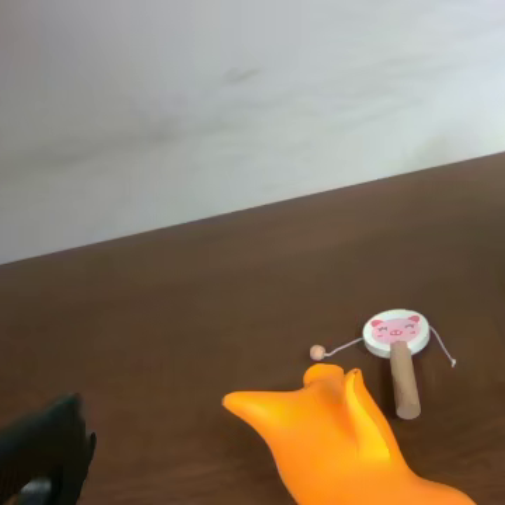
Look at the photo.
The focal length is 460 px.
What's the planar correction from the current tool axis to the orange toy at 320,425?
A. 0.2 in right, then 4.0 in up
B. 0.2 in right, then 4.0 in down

B.

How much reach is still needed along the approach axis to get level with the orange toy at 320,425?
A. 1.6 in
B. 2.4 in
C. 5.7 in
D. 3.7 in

D.

